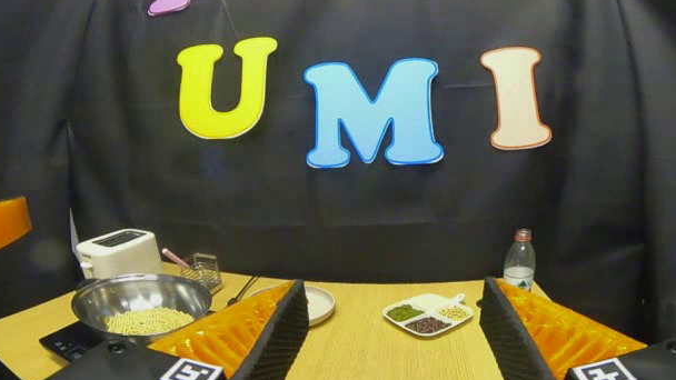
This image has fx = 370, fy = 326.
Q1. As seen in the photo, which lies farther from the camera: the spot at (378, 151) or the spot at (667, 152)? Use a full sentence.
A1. Comparing the spot at (378, 151) with the spot at (667, 152), the object at greater depth is the spot at (378, 151).

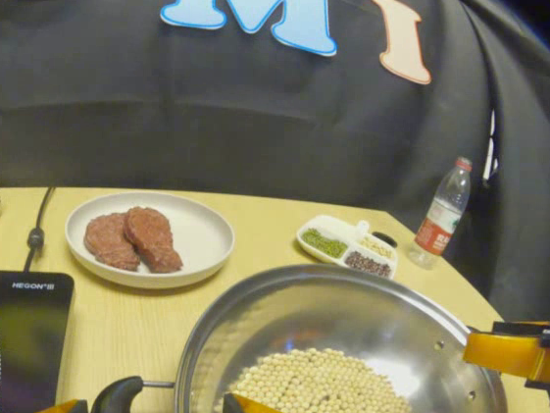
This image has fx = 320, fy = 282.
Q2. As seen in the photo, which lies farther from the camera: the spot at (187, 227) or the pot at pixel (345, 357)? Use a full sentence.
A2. Comparing the spot at (187, 227) with the pot at pixel (345, 357), the object at greater depth is the spot at (187, 227).

